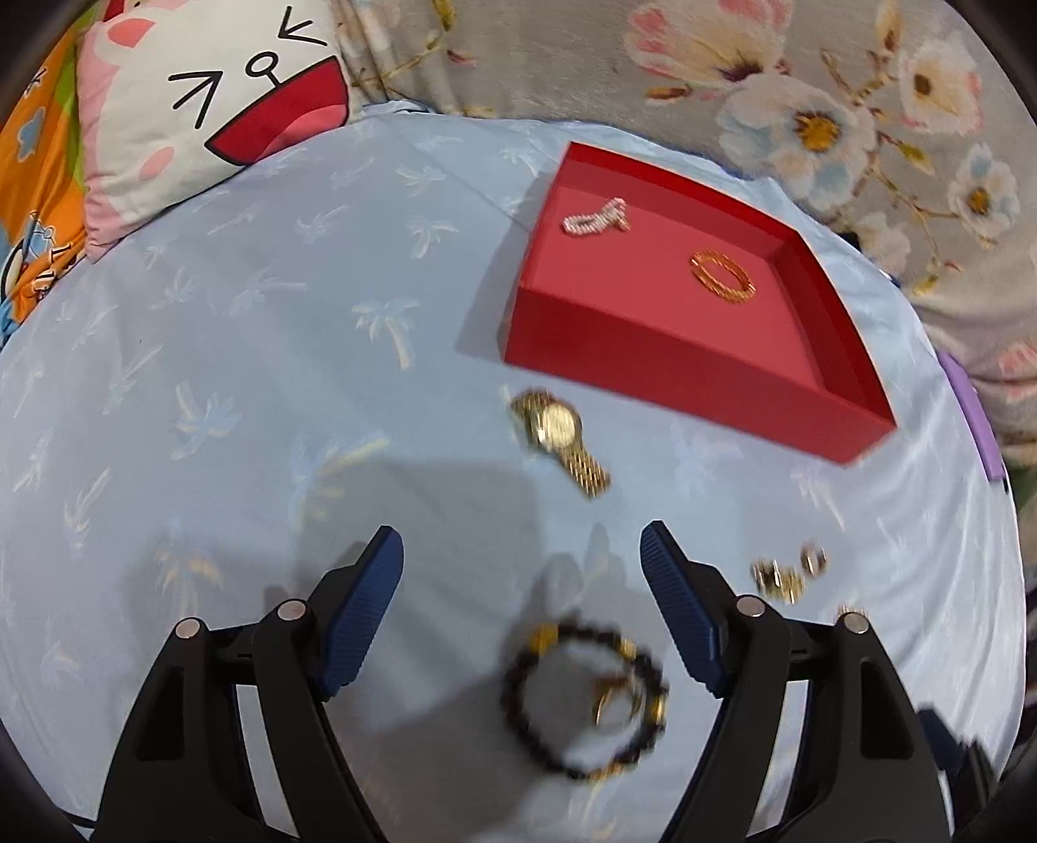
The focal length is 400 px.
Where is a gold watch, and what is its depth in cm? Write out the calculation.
Pixel: (552, 423)
Edge pixels: (533, 390), (593, 497)
Span in pixels = sqrt((593 - 533)^2 + (497 - 390)^2) = 123 px
Physical span: about 5.2 cm
Depth = focal length * physical span / span in pixels = 400 * 5.2 / 123 = 16.9 cm
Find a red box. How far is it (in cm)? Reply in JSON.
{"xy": [801, 390], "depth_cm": 16.0}
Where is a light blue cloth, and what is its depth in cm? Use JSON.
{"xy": [275, 376], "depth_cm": 16.7}
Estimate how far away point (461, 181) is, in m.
0.291
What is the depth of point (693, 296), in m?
0.259
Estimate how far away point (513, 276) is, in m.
0.235
